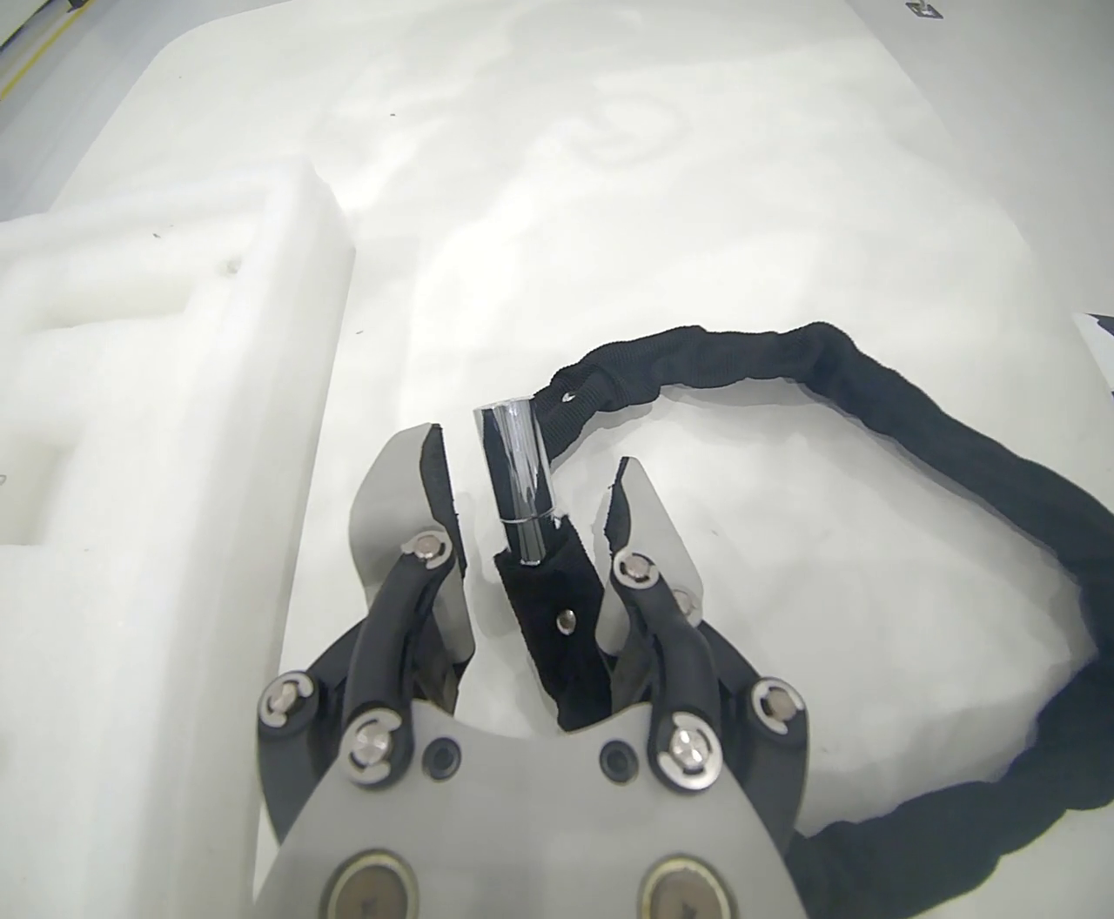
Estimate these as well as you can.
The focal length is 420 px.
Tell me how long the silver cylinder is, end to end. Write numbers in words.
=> Five centimetres
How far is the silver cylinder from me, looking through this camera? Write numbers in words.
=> Eleven centimetres
